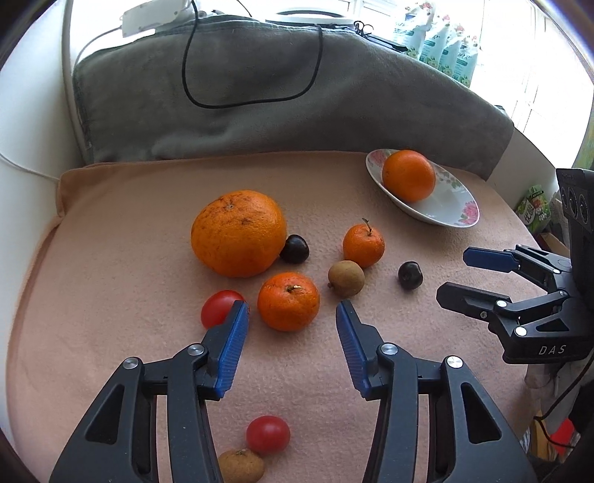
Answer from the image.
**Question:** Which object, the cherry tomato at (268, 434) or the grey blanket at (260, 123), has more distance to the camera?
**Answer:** the grey blanket

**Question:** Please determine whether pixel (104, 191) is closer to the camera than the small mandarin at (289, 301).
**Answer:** no

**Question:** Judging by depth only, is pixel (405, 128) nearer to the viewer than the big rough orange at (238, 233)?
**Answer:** no

